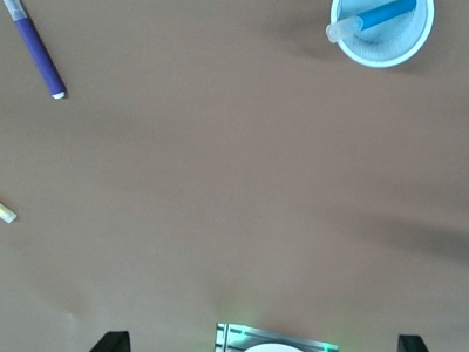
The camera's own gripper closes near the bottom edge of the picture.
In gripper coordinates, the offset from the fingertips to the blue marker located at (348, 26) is 2.3 in right, 6.6 in up and 10.2 in forward.
